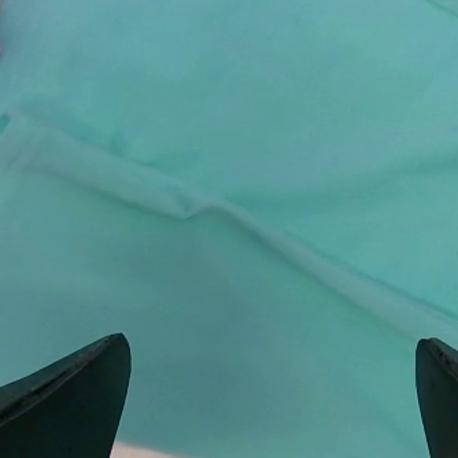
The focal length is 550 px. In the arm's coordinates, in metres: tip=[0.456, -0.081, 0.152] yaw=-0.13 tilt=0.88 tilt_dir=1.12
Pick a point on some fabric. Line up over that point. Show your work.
Fabric: pixel (299, 169)
Spot straight below the gripper: (192, 297)
Offset right in the image ≈ 0.057 m
Offset up in the image ≈ 0.067 m
Image right, in the arm's axes = (cos(yaw), sin(yaw)) = (cos(-0.13), sin(-0.13)) = (0.992, -0.130)
Image up, in the arm's axes = (-sin(yaw), cos(yaw)) = (0.130, 0.992)
Move = offset right × image right + offset up × image up = 0.057 × (0.992, -0.130) + 0.067 × (0.130, 0.992) = (0.065, 0.059) m
Target = tip + move = (0.456, -0.081) + (0.065, 0.059) = (0.521, -0.022) m
Distance to move = √(0.065² + 0.059²) = 0.088 m
Lined up before the move (within 0.02 m)? 0.088 ≥ 0.02, so no
